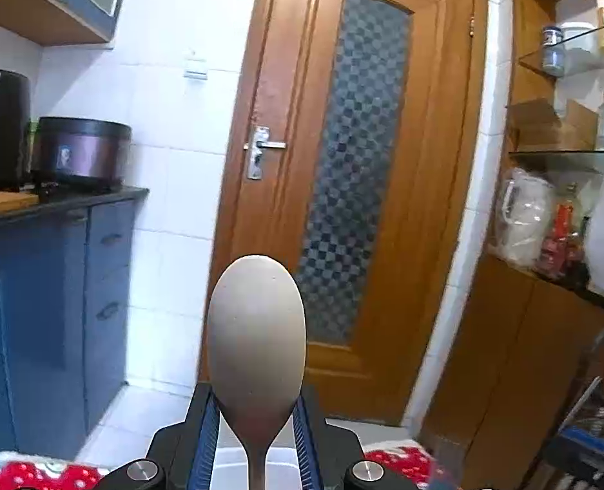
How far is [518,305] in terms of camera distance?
1019mm

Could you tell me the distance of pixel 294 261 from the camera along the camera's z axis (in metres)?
1.378

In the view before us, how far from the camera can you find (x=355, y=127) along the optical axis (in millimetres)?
1325

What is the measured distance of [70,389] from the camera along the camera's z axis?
900mm

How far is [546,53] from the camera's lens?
3.719 feet

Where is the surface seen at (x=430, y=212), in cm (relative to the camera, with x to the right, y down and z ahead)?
(46.9, -12.4, 139.6)

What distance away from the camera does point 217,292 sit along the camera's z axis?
107mm

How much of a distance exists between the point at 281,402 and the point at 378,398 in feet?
5.057

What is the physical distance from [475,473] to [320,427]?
1.197 m

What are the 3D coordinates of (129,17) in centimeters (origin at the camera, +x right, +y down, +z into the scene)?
(-59.7, -85.8, 119.1)

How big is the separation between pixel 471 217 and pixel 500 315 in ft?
1.448

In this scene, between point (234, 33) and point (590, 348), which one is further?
point (234, 33)

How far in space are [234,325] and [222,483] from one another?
12.54 inches

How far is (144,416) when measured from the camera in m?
1.263

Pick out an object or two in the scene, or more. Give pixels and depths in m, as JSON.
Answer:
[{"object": "door", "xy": [358, 160], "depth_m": 1.347}, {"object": "red cloth", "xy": [6, 478], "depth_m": 0.282}, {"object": "grey metal spoon", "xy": [256, 340], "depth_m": 0.101}]

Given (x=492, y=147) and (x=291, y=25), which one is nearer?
(x=291, y=25)

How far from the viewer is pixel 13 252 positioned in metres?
0.589

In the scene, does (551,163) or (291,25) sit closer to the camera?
(551,163)
